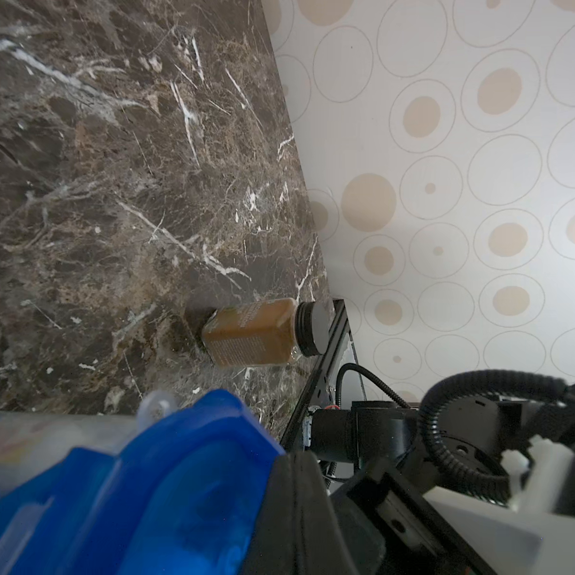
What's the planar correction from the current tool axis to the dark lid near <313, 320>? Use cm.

The gripper should go 1.8 cm right and 5.0 cm down.

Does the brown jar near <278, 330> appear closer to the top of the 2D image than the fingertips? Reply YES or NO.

YES.

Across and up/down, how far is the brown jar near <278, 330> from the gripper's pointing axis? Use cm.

Move 1.0 cm left and 5.7 cm down.

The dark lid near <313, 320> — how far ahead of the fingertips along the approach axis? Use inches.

Around 6.1 in forward.

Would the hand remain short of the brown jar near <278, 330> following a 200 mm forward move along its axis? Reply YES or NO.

NO.

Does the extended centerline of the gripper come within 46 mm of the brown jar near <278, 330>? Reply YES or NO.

NO.

